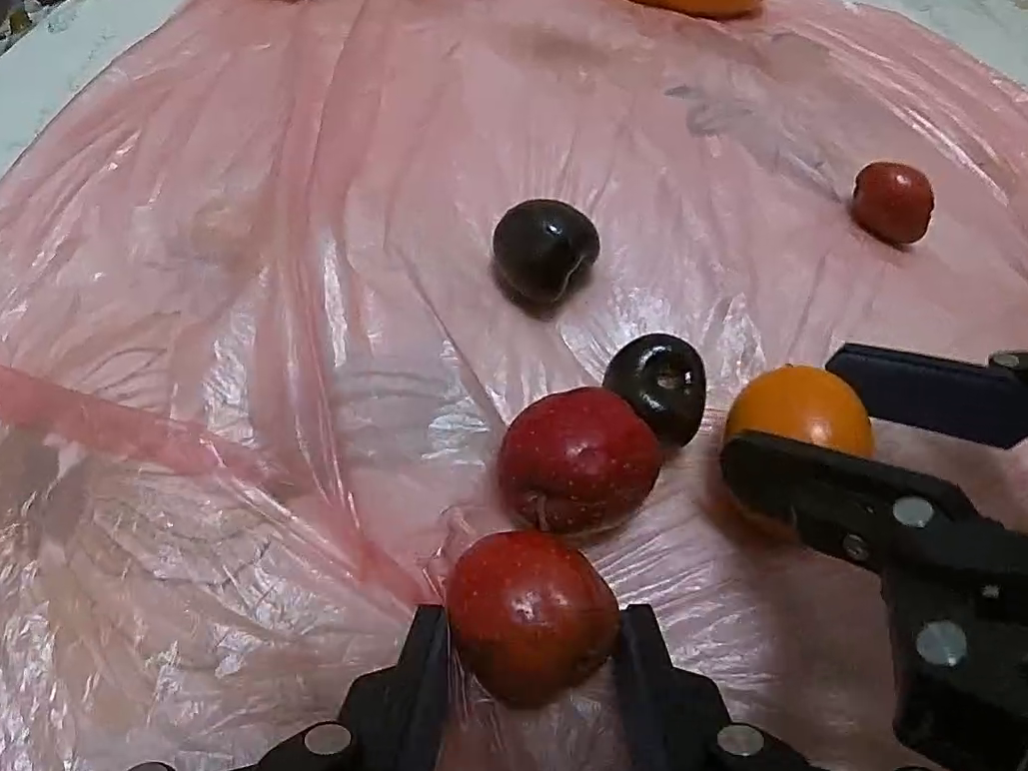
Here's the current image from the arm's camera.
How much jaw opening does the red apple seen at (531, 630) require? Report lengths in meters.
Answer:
0.030 meters
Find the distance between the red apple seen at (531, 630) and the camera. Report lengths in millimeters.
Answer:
104 millimeters
